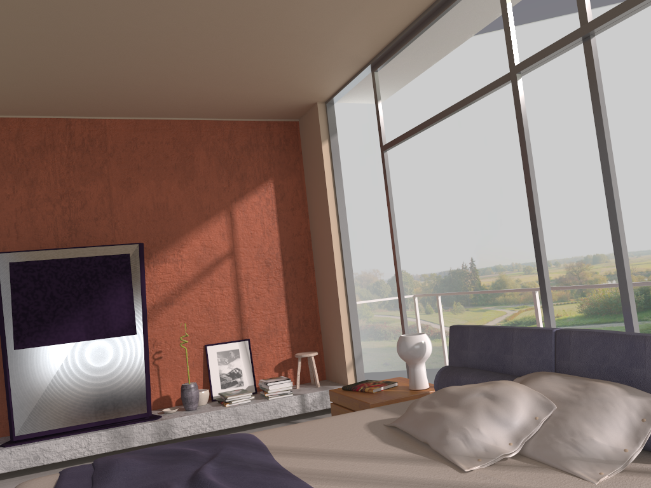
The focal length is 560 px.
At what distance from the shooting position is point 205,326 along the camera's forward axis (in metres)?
5.68

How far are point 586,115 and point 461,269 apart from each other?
724cm

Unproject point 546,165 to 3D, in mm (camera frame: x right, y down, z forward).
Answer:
(8237, -2927, 21021)

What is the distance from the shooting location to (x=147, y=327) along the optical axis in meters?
5.48

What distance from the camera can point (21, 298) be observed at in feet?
15.5

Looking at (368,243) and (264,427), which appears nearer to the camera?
(264,427)

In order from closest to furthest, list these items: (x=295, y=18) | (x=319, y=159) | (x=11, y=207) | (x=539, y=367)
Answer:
1. (x=539, y=367)
2. (x=295, y=18)
3. (x=11, y=207)
4. (x=319, y=159)

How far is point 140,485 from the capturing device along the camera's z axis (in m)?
2.12

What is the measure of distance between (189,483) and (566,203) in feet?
69.1

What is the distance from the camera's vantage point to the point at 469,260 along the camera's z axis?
71.2 feet

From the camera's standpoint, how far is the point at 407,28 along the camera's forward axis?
4280 mm

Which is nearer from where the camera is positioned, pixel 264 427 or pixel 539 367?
pixel 539 367

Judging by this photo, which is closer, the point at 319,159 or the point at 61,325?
the point at 61,325

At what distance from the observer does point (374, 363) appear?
74.3ft

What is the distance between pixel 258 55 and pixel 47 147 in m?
2.32

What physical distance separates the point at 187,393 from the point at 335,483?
345 centimetres

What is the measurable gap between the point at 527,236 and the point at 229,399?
712 inches

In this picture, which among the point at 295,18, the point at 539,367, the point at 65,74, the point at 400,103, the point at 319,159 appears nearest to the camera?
the point at 539,367

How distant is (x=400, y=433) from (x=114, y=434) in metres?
3.11

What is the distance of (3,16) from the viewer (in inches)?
138

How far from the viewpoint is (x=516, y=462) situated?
2011 mm

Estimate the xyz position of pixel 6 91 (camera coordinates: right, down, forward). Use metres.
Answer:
(-2.65, -1.26, 4.68)

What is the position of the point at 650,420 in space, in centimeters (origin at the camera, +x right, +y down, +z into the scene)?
(109, 59, 189)
